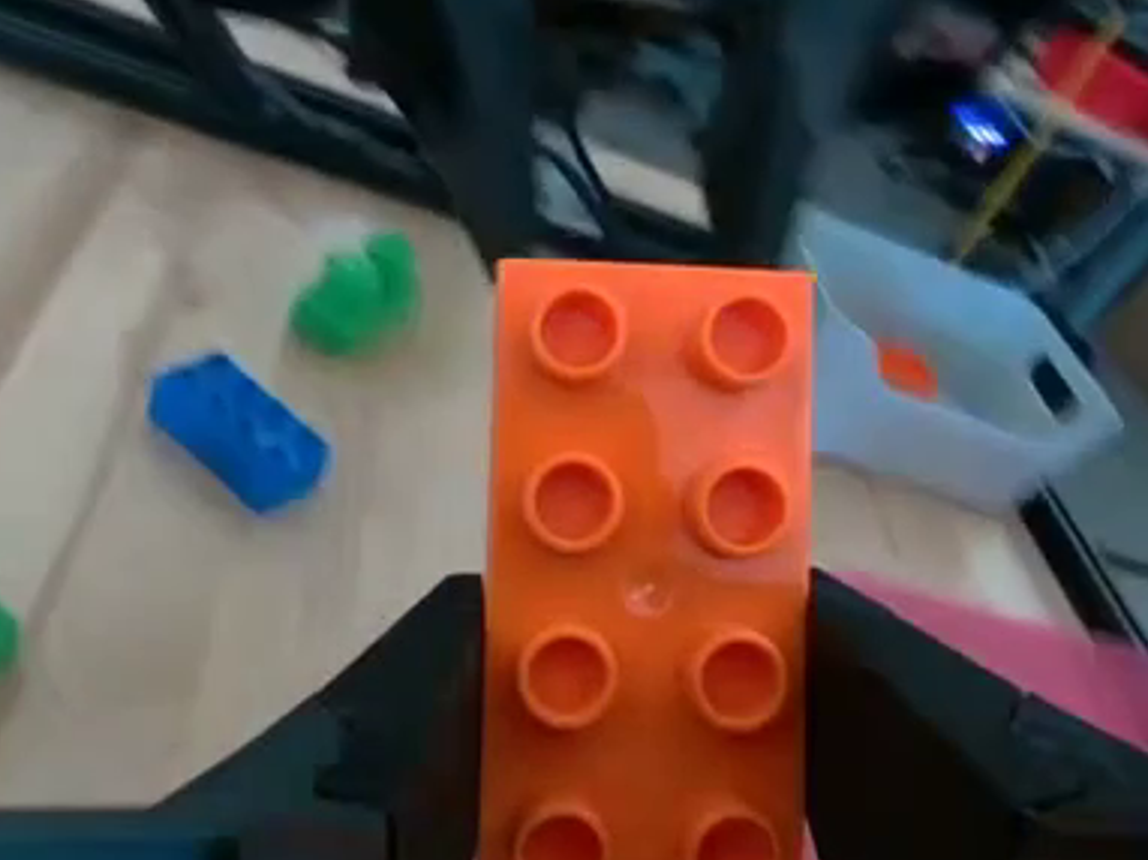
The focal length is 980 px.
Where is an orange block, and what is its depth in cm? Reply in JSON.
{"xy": [644, 587], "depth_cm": 9.5}
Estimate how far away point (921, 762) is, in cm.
7.0
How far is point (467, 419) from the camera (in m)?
0.430
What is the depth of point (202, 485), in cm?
34.6
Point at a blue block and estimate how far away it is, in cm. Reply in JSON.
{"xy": [217, 413], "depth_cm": 34.5}
